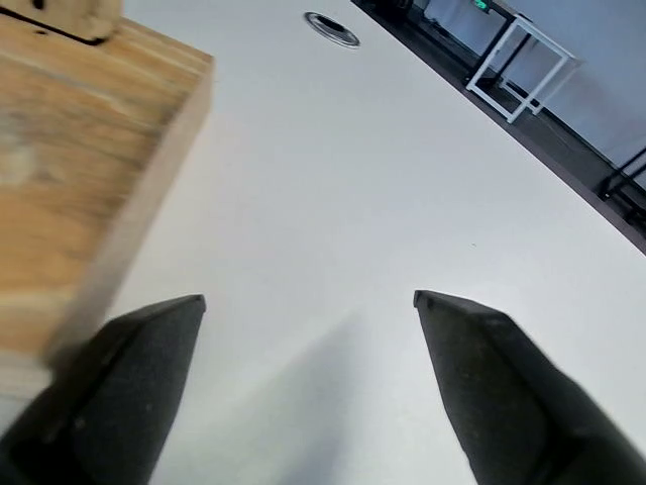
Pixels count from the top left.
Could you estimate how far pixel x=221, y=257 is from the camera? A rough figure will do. About 13 cm.
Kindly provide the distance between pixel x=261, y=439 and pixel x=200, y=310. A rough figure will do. About 4 cm apart.
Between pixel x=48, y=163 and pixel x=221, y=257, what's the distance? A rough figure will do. Around 6 cm.
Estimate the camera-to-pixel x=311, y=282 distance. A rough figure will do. I'd say 14 cm.
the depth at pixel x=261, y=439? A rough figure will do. Estimated at 10 cm.
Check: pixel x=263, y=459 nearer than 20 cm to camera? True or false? True
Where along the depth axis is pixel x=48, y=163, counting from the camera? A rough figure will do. 10 cm or so.
